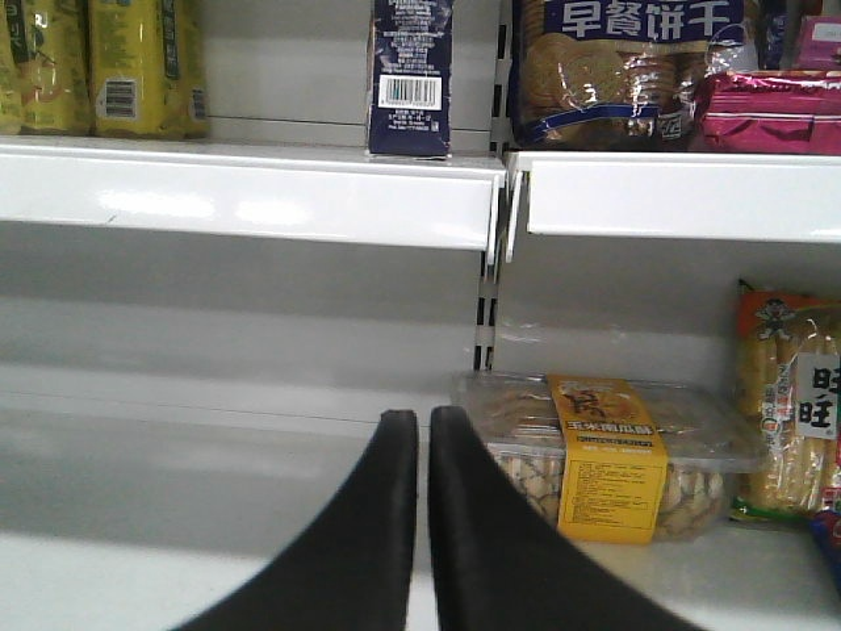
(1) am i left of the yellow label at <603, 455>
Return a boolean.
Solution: true
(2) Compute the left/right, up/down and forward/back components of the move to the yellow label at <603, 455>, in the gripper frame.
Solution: right 13.6 centimeters / down 20.6 centimeters / forward 29.5 centimeters
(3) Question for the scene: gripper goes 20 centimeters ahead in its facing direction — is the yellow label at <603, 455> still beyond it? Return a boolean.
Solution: true
